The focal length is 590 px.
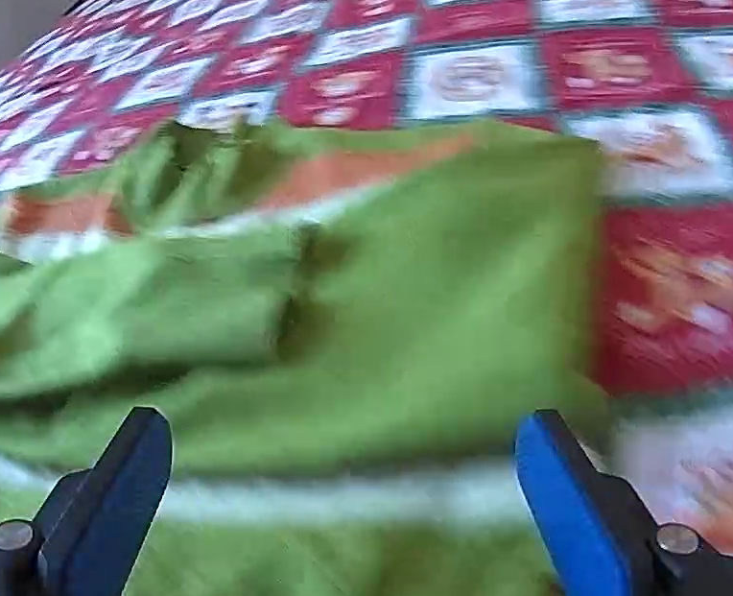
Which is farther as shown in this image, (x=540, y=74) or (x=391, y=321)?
(x=540, y=74)

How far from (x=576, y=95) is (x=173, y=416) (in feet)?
0.90

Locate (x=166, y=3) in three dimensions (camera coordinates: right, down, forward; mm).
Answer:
(-304, -449, 787)

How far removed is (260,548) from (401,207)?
0.15m

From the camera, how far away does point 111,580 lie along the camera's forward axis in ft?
0.25

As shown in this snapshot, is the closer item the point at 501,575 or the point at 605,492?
the point at 605,492

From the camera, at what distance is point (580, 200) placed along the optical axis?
0.23 m

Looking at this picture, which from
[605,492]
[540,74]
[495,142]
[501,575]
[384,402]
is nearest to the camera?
[605,492]

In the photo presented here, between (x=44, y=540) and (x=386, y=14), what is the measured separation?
49.5 cm

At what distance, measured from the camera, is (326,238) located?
0.26 m

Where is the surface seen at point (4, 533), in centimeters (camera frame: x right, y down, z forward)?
(-5.1, 3.4, 6.8)

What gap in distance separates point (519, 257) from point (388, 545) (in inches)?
4.50

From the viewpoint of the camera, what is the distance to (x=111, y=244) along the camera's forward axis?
1.037 feet

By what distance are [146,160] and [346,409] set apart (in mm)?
260

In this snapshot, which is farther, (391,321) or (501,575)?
(391,321)

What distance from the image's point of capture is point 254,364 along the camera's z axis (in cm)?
21.4

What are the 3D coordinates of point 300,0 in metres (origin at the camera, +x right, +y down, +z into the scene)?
(-0.068, -0.315, 0.569)

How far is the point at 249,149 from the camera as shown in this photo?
0.34 m

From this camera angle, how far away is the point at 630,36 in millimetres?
348

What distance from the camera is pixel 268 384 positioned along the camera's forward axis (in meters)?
0.20

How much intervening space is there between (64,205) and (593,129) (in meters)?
0.34

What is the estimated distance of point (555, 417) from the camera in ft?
0.35

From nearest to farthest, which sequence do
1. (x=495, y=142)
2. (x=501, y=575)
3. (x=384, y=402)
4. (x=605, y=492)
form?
1. (x=605, y=492)
2. (x=501, y=575)
3. (x=384, y=402)
4. (x=495, y=142)
